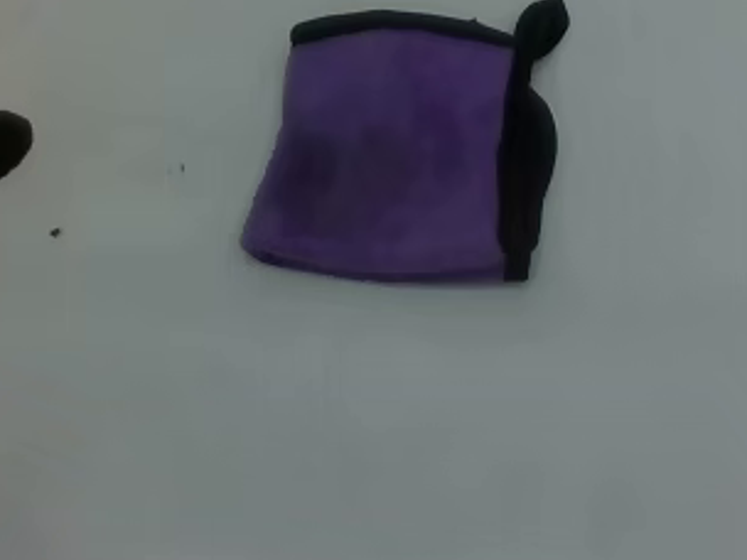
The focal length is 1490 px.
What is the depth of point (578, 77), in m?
0.605
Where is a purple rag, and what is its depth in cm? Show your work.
Position in the image: (409, 170)
Endpoints: (284, 121), (553, 148)
Apparent size = √((553 − 284)² + (148 − 121)²) = 270 px
True size ≈ 10.8 cm
Distance = focal length × true size ÷ apparent size = 1490 × 10.8 ÷ 270 = 59.6 cm
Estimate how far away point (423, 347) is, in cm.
55.1
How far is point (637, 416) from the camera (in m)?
0.533
